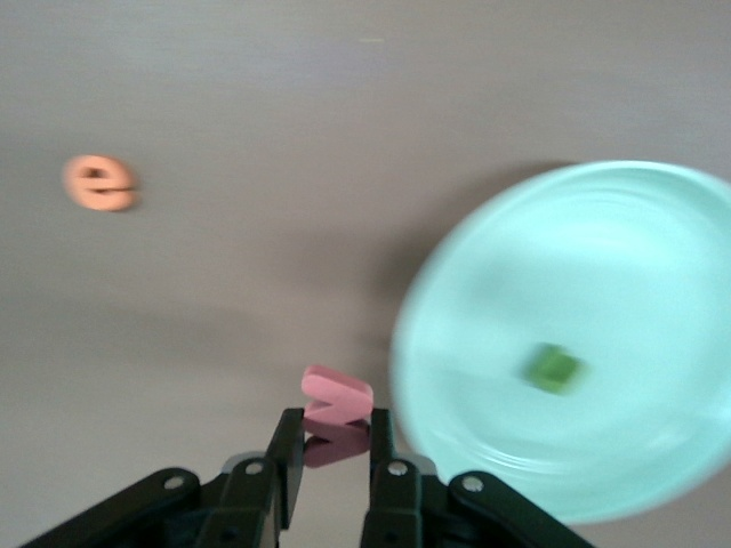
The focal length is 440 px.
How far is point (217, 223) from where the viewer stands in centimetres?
21.9

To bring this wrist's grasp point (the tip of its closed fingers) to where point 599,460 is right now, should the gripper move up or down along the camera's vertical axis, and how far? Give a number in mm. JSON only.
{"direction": "down", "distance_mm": 49}

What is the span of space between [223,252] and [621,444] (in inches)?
9.84

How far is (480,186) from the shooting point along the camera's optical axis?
0.218m

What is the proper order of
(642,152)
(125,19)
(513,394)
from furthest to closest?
(513,394), (642,152), (125,19)

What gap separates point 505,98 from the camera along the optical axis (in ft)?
0.680

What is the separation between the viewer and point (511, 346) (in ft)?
0.780

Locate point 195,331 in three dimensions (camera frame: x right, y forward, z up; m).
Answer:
(-0.092, 0.235, -0.030)

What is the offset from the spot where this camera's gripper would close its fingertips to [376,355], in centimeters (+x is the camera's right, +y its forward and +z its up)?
(1.5, 7.8, 1.6)

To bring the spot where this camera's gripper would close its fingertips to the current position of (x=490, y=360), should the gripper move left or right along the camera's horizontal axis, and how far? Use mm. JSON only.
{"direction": "right", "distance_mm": 77}

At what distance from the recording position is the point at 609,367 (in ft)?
0.800

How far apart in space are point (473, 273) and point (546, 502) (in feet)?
0.480

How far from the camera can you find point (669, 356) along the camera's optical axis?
24.2 cm

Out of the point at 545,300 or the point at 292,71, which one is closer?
the point at 292,71

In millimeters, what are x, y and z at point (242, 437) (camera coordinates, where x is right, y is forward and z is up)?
(-72, 254, -93)

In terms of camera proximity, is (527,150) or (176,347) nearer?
(527,150)

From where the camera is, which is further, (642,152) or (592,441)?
(592,441)

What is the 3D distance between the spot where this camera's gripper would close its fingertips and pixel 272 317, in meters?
0.089

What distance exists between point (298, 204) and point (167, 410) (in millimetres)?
139

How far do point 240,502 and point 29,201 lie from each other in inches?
7.70

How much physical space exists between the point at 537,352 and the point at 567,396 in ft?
0.114

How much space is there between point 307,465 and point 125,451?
16.1cm

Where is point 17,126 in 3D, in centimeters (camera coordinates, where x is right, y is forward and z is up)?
(-16.3, 20.4, 7.0)

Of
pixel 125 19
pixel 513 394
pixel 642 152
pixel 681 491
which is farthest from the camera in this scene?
pixel 681 491

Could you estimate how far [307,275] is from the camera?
22.8 cm

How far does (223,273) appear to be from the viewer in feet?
0.743

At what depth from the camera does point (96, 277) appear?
225 mm
